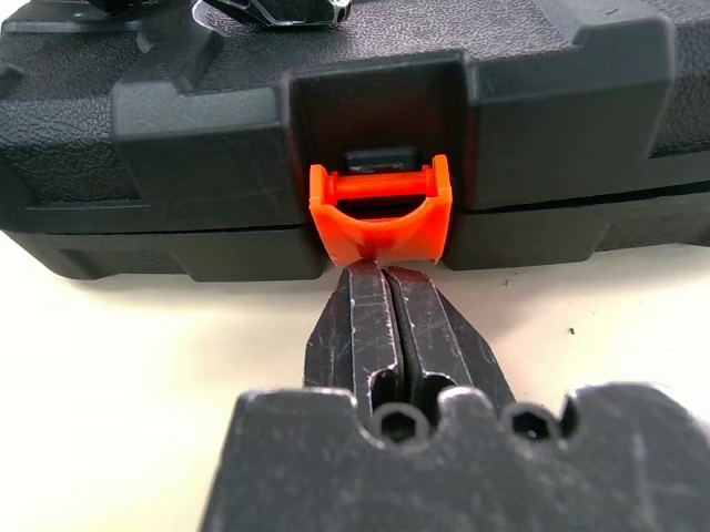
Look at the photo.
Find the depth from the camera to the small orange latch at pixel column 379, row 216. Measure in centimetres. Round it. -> around 10 cm
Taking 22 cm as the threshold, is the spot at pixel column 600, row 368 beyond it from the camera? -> no
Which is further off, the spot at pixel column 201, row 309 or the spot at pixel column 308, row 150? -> the spot at pixel column 201, row 309
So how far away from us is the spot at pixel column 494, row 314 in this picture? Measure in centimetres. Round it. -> around 11 cm
